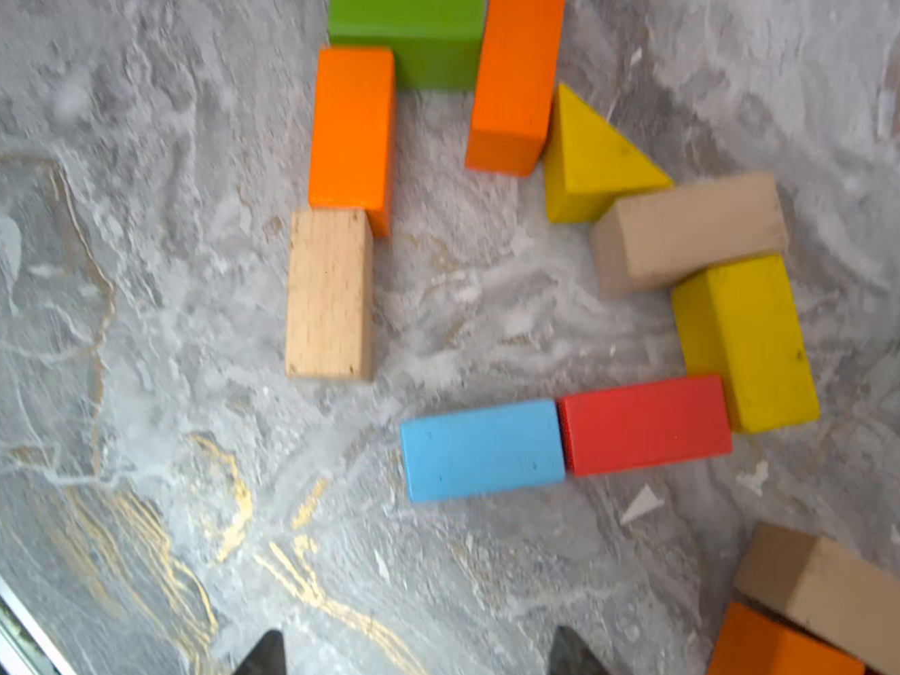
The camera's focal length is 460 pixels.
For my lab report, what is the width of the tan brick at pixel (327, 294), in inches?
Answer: 1.3 in
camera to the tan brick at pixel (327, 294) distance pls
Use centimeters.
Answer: 17.0 cm
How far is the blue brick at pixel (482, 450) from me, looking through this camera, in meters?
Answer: 0.165 m
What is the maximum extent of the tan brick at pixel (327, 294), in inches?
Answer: 2.4 in
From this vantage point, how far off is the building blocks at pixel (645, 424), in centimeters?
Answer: 16.5 cm
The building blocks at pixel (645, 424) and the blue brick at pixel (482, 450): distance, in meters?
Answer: 0.060 m
